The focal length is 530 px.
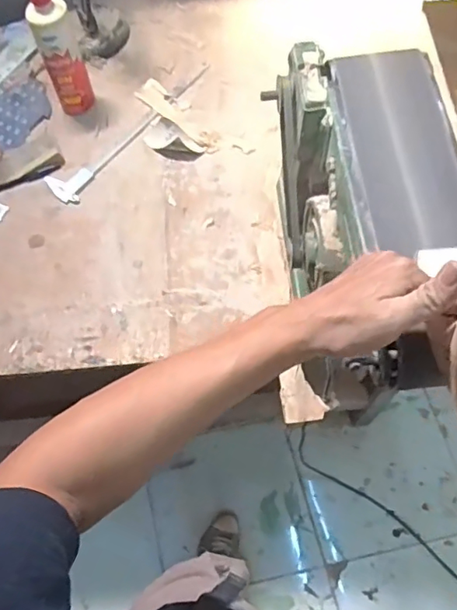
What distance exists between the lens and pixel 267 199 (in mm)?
891

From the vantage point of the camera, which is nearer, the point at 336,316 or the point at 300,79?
the point at 336,316

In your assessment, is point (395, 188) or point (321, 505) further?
point (321, 505)

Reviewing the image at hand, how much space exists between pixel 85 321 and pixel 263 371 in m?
0.486

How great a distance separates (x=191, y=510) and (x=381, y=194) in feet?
3.339

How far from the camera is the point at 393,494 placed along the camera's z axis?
131.5cm

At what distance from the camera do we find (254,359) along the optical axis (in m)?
0.386

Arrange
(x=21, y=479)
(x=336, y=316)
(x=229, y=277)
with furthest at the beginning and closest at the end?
1. (x=229, y=277)
2. (x=336, y=316)
3. (x=21, y=479)

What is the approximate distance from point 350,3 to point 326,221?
0.611 m

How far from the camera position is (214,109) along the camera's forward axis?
39.21 inches

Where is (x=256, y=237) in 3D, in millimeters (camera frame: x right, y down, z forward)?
(42, -104, 863)

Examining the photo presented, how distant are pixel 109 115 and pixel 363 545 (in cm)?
112.6

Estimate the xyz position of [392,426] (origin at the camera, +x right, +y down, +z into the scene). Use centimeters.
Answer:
(41.9, 31.6, 136.9)

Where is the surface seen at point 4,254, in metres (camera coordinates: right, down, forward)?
(-0.375, -0.083, 0.871)

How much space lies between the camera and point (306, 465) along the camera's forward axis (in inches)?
53.62

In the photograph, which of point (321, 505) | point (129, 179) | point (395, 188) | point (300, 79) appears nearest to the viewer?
point (395, 188)

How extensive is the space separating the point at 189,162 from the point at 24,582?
2.643 feet

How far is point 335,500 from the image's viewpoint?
1.334 m

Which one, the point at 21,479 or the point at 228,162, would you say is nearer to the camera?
the point at 21,479

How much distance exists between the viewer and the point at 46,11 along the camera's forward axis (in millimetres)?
848

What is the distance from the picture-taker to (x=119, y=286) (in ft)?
2.745

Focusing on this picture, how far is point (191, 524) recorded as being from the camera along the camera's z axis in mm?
1298

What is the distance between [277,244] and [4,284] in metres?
0.445
